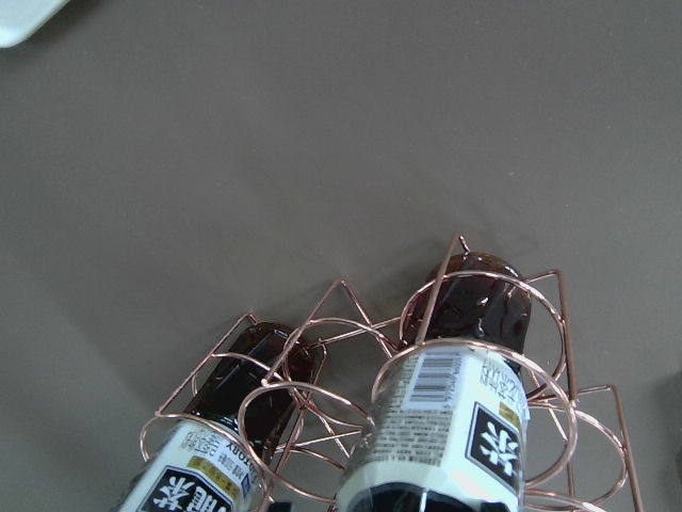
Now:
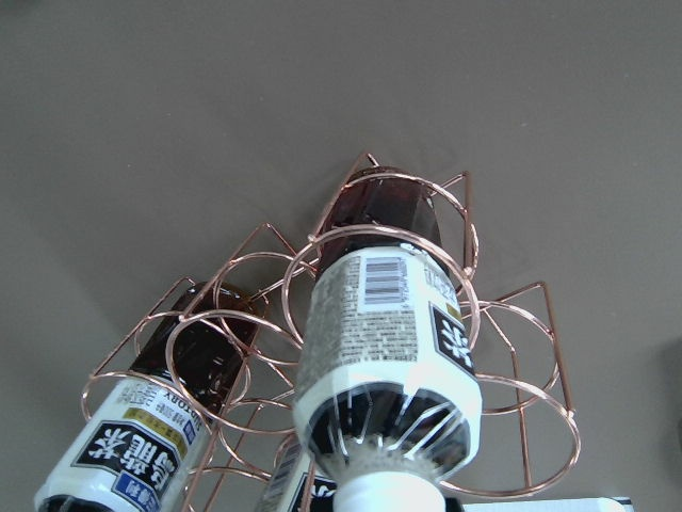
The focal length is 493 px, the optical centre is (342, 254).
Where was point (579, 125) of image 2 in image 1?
[565, 173]
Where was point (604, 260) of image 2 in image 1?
[596, 301]
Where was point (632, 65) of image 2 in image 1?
[614, 117]
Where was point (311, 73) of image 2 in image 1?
[302, 126]
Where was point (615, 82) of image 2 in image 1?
[598, 133]
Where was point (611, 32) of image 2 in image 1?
[592, 86]
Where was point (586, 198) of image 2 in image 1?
[575, 243]
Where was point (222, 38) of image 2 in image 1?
[214, 94]
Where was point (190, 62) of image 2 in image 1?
[183, 116]
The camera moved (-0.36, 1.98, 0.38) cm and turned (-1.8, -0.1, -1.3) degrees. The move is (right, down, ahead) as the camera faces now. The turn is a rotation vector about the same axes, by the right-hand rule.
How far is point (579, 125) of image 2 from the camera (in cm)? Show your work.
Match in image 1: (565, 173)
Lens distortion: small
Corrected for the turn = (565, 173) rotated by (1.8, 0.1, 1.3) degrees = (569, 162)
Disparity in y = 162 - 125 = 37 px
Pixels from centre = 162 - 254 = -92 px
Depth = (focal length × move down - pixels from centre × move ahead) / disparity = (493 × 1.98 - (-92) × 0.38) / 37 = (976.14 - (-34.96)) / 37 = 1011.1 / 37 = 27.3 cm
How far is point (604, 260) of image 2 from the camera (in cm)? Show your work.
Match in image 1: (596, 301)
Lens distortion: small
Corrected for the turn = (596, 301) rotated by (1.8, 0.1, 1.3) degrees = (595, 291)
Disparity in y = 291 - 260 = 31 px
Pixels from centre = 291 - 254 = 37 px
Depth = (focal length × move down - pixels from centre × move ahead) / disparity = (493 × 1.98 - 37 × 0.38) / 31 = (976.14 - 14.06) / 31 = 962.08 / 31 = 31.0 cm
